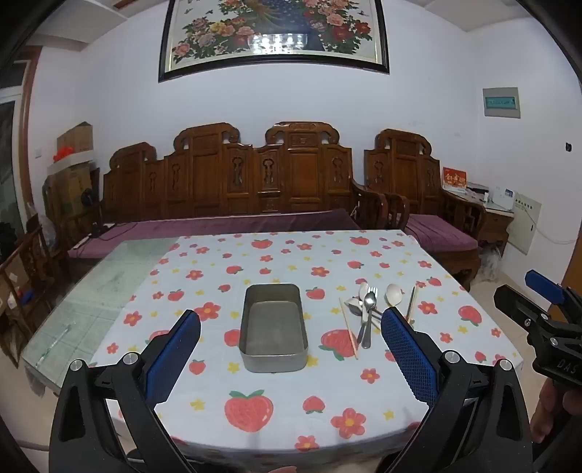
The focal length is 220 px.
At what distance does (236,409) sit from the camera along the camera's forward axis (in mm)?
288

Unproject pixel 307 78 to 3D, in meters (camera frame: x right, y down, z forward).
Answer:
(0.119, -1.219, 1.275)

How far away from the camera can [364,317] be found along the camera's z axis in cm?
47.4

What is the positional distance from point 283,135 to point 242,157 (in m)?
0.326

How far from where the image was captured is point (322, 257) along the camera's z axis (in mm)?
747

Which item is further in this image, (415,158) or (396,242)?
(415,158)

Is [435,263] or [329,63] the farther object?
[329,63]

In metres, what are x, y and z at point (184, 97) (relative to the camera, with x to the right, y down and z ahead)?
(-0.804, -1.139, 1.281)

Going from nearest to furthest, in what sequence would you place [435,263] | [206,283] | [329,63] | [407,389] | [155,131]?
1. [407,389]
2. [206,283]
3. [435,263]
4. [329,63]
5. [155,131]

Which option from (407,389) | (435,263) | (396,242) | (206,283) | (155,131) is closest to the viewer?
(407,389)

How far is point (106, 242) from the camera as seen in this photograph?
1.140 meters

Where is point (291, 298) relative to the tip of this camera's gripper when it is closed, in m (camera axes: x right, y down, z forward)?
(0.003, 0.089, 0.404)

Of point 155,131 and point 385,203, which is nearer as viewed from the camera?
point 385,203

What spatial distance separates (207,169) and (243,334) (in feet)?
4.542

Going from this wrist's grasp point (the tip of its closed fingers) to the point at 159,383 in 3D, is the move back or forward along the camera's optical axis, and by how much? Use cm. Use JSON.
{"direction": "back", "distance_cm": 6.9}

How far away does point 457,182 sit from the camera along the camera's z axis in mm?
1482

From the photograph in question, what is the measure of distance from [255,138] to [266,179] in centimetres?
32.2

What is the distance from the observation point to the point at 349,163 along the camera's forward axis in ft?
4.894

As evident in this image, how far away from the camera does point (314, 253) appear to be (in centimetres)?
77.1

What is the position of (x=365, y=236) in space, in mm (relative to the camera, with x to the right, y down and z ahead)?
(315, -46, 903)

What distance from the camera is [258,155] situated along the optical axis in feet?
4.813

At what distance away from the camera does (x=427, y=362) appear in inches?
2.55

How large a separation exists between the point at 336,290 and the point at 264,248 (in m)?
0.332

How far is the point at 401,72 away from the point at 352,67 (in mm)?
439

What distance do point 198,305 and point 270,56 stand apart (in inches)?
65.65

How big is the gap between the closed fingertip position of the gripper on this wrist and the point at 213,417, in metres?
0.304

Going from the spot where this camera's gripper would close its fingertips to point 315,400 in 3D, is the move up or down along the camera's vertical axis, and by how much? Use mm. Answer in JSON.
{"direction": "down", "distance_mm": 219}
